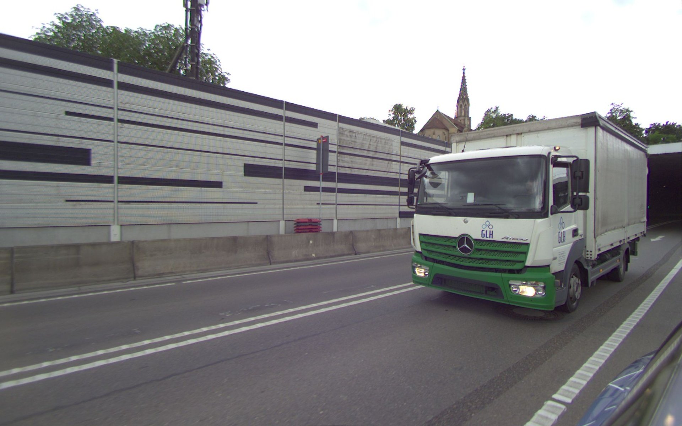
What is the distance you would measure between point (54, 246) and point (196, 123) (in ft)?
15.4

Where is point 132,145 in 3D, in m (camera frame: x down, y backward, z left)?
(-1.57, -9.13, 5.29)

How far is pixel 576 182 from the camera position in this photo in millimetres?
4772

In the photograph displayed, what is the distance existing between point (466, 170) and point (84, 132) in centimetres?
884

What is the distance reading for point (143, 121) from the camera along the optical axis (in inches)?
365

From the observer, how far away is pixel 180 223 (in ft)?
32.9

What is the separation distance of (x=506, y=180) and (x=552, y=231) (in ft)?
6.75

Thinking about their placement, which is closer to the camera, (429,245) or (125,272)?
(429,245)

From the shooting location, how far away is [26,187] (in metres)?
7.82

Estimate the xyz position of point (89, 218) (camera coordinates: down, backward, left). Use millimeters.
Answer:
(229, -8600, 6027)

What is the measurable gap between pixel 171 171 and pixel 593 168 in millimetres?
9505

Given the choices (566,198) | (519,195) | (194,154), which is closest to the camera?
(519,195)

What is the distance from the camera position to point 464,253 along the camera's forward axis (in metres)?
5.71

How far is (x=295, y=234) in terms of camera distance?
11.0 m

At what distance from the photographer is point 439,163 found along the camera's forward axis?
619cm

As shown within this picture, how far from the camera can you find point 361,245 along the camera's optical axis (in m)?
12.9

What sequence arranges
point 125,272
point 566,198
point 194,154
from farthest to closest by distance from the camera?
point 194,154, point 125,272, point 566,198

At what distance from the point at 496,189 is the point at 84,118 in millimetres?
9418

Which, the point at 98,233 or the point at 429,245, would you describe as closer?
the point at 429,245

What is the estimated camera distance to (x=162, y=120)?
9594 mm

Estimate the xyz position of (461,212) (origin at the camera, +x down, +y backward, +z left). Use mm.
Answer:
(51, -5579, -1983)

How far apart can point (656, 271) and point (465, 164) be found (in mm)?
6919

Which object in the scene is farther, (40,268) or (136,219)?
(136,219)
